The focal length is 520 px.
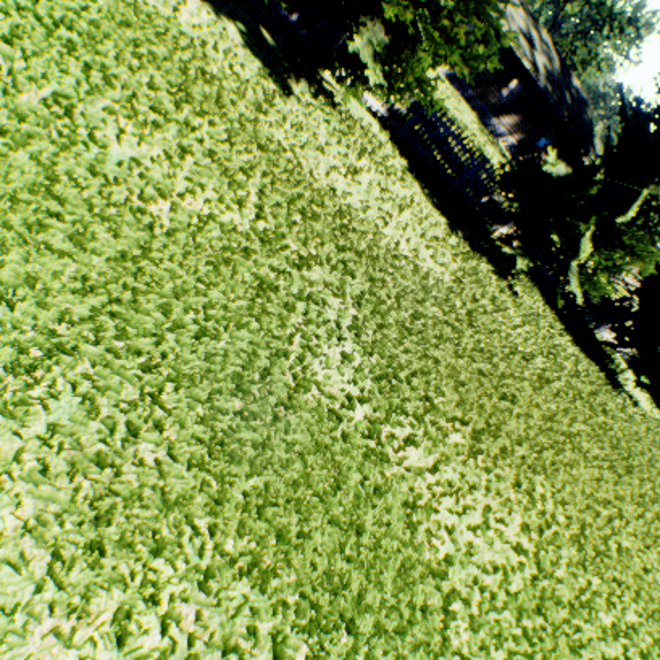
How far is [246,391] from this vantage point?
14.3 feet

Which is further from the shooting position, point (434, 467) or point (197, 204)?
point (434, 467)

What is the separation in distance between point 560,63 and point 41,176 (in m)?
42.8

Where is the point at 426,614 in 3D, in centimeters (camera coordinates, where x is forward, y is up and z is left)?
(443, -248, -85)

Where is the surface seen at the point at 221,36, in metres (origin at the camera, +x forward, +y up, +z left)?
(8.87, 4.94, 1.81)

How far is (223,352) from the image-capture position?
14.7ft

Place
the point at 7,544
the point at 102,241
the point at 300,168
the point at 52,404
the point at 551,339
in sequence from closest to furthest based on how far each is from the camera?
the point at 7,544 < the point at 52,404 < the point at 102,241 < the point at 300,168 < the point at 551,339

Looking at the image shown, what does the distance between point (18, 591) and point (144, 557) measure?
2.04 ft

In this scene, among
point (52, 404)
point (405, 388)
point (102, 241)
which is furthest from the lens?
point (405, 388)

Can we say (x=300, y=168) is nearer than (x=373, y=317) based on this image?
No

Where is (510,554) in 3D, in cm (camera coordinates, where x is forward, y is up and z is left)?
(613, -272, -220)

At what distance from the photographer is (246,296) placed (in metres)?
5.23

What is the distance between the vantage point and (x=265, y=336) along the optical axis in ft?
16.6

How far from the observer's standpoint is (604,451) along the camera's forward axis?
11.5m

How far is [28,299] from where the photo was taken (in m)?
3.48

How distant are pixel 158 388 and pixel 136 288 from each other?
0.89 metres

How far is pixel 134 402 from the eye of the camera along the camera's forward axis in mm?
3553

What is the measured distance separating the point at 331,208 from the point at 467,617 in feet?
18.8

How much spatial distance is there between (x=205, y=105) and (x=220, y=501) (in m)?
5.43

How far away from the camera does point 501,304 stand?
12.4m

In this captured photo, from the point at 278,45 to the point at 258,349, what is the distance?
338 inches

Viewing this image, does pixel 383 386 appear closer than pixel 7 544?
No

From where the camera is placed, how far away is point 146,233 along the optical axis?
4552 mm
